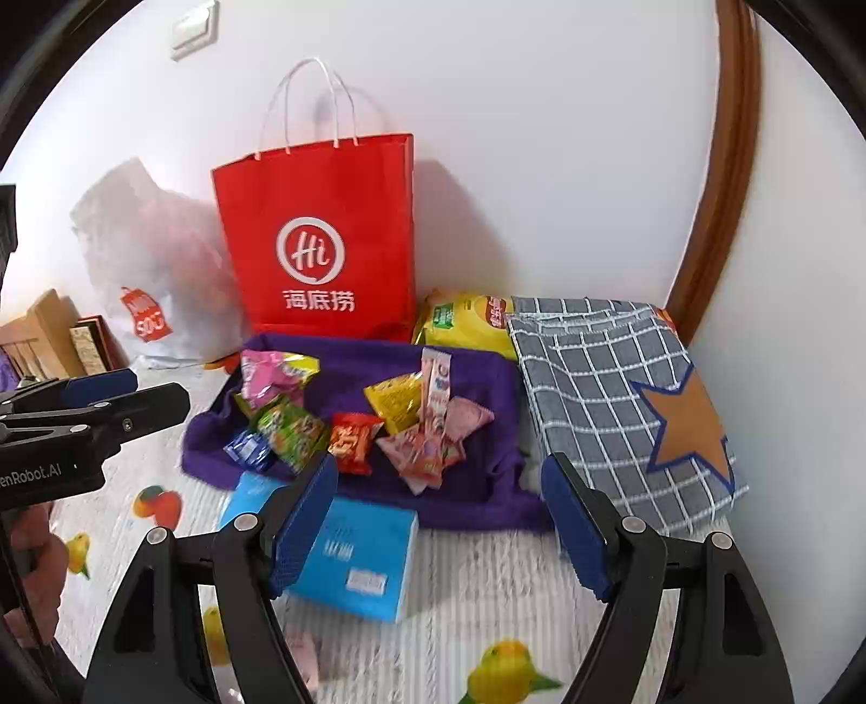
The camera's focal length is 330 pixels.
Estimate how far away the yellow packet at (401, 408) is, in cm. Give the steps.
Actual size ~ 5.4 cm
Opposite edges: (390, 378), (408, 427)
Size in pixels = sqrt((408 - 390)**2 + (427 - 378)**2) = 52 px
Depth = focal length * actual size / size in pixels = 330 * 5.4 / 52 = 34.3 cm
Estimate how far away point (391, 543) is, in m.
0.206
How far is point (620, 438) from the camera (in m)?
0.317
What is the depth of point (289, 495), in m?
0.082
